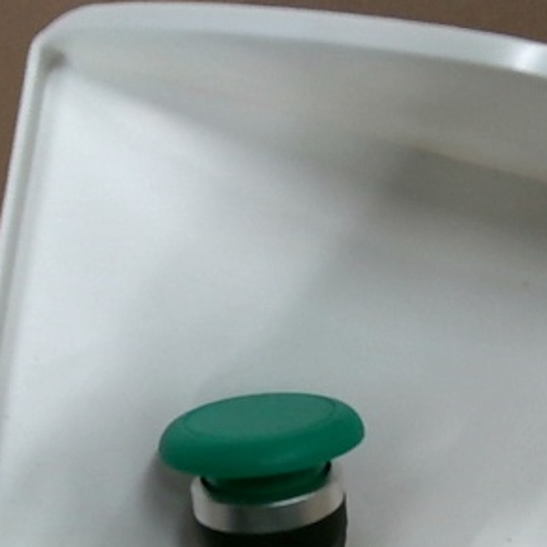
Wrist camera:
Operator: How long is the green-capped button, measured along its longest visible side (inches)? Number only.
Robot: 1.5
